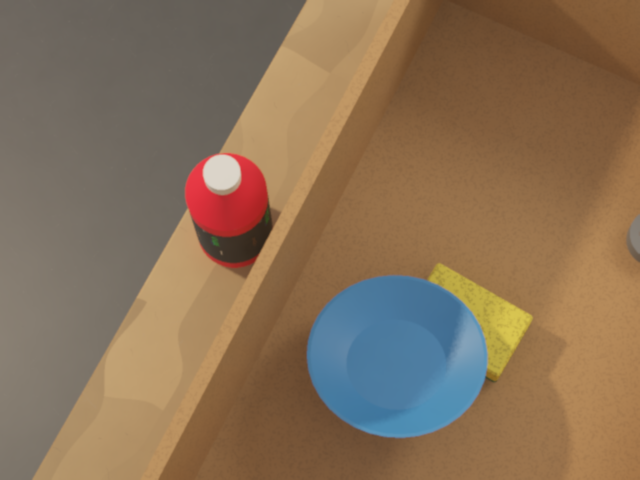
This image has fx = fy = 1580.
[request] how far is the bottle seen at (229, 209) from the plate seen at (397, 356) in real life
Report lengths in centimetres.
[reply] Roughly 20 cm.
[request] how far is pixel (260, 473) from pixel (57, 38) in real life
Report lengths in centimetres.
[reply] Roughly 115 cm.
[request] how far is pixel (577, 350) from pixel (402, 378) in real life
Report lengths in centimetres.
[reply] Roughly 17 cm.
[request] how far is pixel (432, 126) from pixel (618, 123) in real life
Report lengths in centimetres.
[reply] Roughly 17 cm.
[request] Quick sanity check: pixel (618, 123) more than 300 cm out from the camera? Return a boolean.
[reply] False
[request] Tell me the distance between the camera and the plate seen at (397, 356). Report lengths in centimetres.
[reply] It's about 135 cm away.
